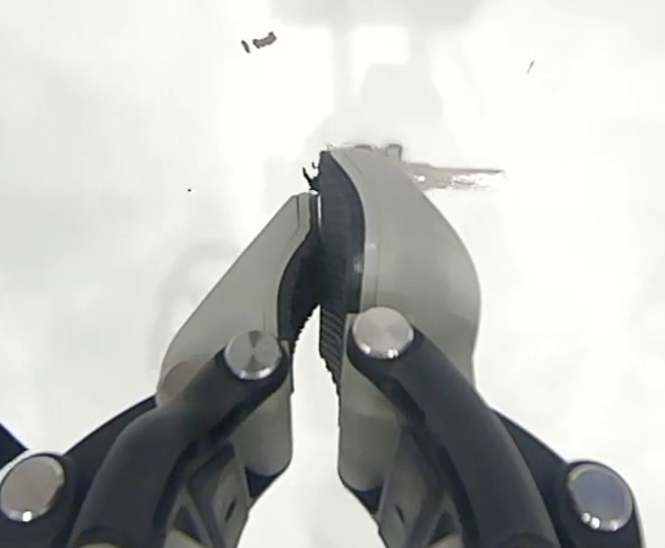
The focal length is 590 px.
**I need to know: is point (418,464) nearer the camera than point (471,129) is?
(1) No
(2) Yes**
2

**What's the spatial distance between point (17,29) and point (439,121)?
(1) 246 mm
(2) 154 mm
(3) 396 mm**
2

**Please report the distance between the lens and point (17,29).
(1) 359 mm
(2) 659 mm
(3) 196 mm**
3

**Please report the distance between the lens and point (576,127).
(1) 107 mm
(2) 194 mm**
2

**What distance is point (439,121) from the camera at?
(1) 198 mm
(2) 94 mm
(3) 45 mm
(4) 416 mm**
1

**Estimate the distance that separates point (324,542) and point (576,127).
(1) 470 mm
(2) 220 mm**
2

